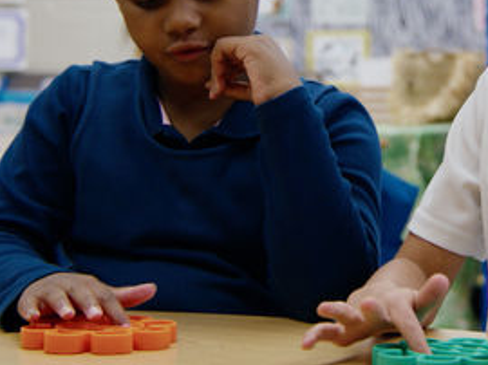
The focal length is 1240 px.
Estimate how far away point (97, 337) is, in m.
1.032
